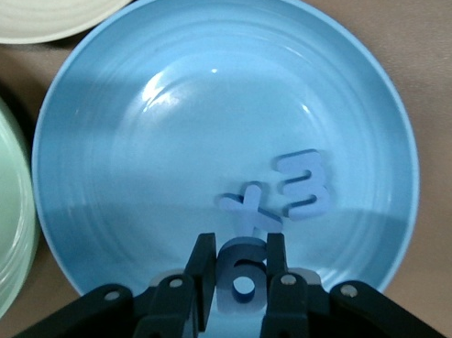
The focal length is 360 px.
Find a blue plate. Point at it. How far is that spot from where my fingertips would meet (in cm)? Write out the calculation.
Where the fingertips would meet: pixel (240, 251), depth ~ 16.4 cm
Blue plate: pixel (175, 109), depth ~ 20.0 cm
Ahead = object depth - fingertip depth = 20.0 - 16.4 = 3.6 cm
Right of the fingertips ~ -3.9 cm
Down from the fingertips ~ -6.7 cm
Total distance = sqrt(ahead**2 + right**2 + down**2) = sqrt(3.6**2 + (-3.9)**2 + (-6.7)**2) = 8.5 cm
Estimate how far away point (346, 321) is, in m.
0.102
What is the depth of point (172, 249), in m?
0.210
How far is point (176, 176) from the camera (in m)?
0.205
